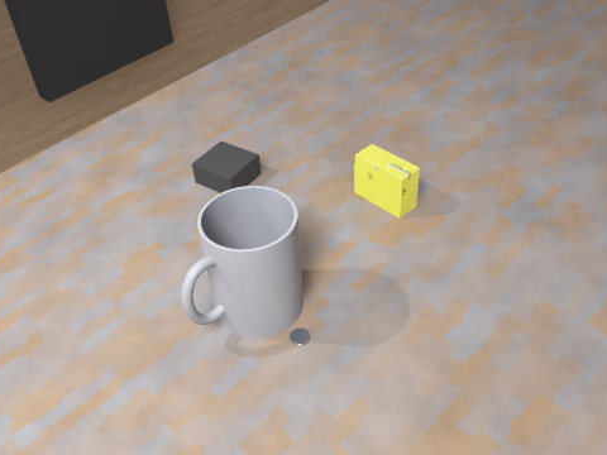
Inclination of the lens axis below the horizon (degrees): 42 degrees
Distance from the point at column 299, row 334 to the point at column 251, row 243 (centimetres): 10.1 cm
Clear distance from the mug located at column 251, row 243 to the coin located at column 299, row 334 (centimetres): 0.6 cm
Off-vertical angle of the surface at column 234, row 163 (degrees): 89 degrees
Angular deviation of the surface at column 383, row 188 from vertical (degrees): 0 degrees
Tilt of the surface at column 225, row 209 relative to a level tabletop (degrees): 90 degrees
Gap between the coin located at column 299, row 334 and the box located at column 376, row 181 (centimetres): 18.3 cm
